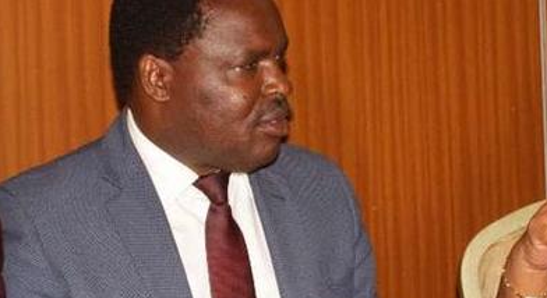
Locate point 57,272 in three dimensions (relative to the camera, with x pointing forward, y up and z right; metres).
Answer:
(3.08, -0.25, -0.43)

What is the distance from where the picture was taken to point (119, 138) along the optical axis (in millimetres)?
3275

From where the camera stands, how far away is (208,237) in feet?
10.6

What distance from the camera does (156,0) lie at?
11.0 ft

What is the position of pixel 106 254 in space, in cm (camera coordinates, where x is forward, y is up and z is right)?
(312, -21, -34)

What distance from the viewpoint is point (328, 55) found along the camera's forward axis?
3.99 m

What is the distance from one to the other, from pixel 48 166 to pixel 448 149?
1418 millimetres

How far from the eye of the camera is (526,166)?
4479 mm

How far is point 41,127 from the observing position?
3551 mm

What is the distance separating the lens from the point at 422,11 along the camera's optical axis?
13.7 ft

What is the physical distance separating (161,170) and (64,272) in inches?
13.7

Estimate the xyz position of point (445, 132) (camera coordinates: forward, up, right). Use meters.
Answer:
(4.26, 0.04, 0.48)

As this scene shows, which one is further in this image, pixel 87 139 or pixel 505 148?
pixel 505 148

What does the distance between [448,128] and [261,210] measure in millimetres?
1071

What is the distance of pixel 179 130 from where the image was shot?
329cm

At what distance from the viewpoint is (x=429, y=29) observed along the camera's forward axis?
420cm

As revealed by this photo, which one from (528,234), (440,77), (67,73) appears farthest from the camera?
(440,77)

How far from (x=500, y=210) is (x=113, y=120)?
131cm

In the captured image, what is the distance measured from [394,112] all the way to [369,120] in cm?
9

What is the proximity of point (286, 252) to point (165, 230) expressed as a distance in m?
0.29

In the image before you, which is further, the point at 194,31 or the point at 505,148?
the point at 505,148

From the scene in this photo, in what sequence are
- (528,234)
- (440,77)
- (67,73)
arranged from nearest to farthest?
(528,234)
(67,73)
(440,77)

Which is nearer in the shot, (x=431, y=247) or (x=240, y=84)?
(x=240, y=84)
